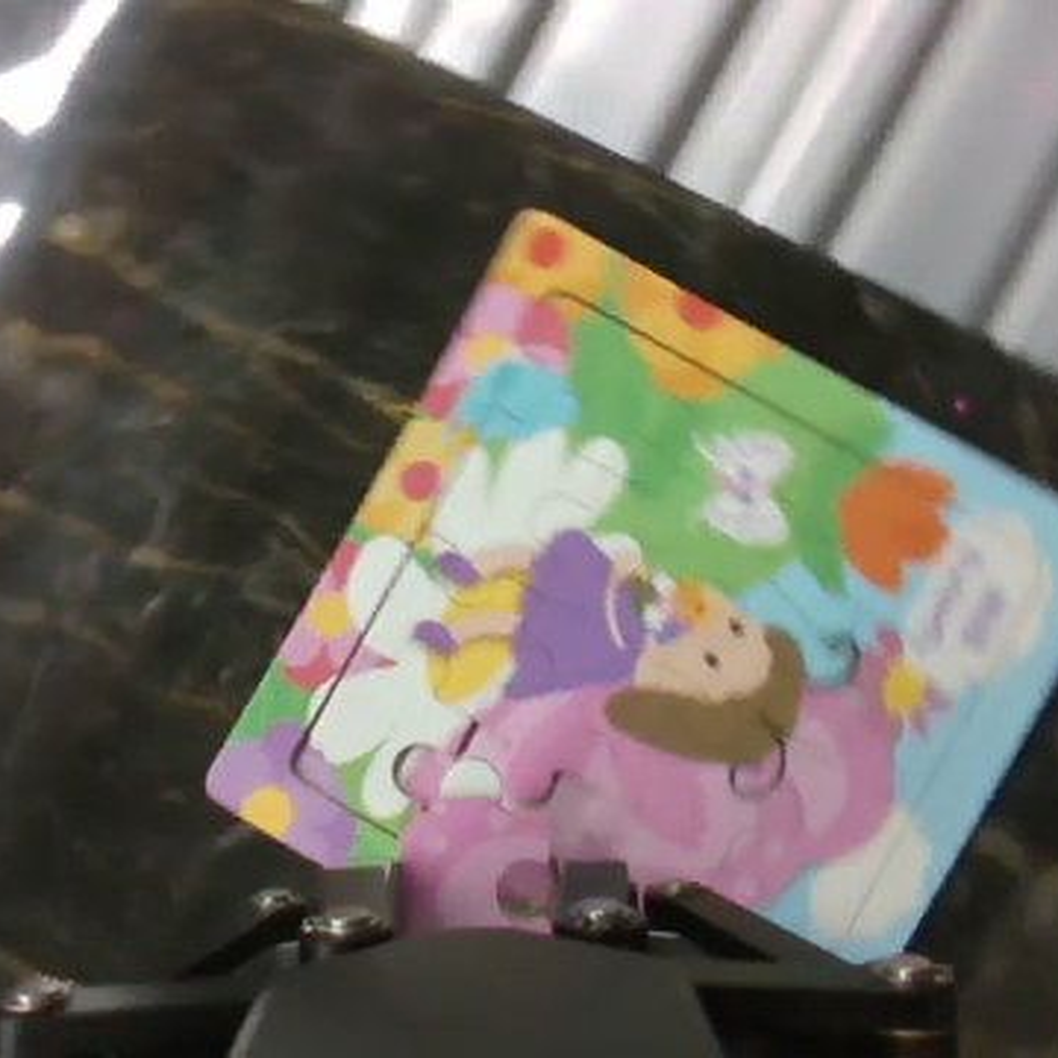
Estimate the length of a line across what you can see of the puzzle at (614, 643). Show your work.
Real size ≈ 15.0 cm
Endpoints: (362, 503), (966, 839)
Size in pixels = √((966 − 362)² + (839 − 503)²) = 691 px
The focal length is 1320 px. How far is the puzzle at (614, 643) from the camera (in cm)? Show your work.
Distance = focal length × real size ÷ size in pixels = 1320 × 15.0 ÷ 691 = 28.7 cm
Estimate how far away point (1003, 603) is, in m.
0.291
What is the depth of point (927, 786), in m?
0.289
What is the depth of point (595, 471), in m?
0.291
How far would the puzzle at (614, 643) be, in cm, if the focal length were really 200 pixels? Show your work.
Distance = focal length × real size ÷ size in pixels = 200 × 15.0 ÷ 691 = 4.3 cm
